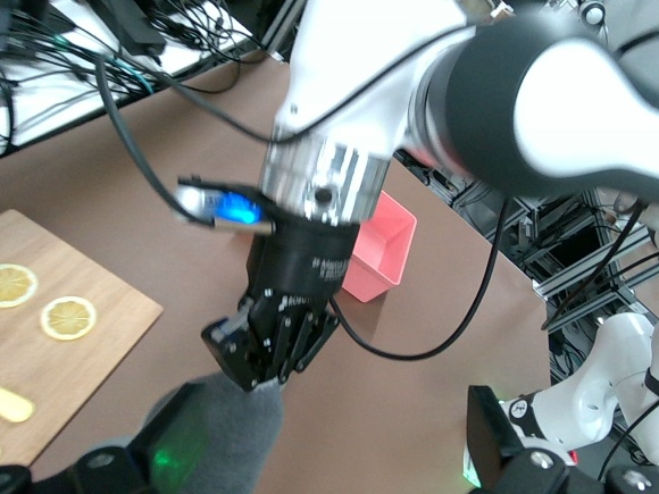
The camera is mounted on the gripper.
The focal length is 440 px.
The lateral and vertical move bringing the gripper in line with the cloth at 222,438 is 10.1 cm left and 11.6 cm down.
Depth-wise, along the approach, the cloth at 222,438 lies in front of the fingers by 16.2 cm.
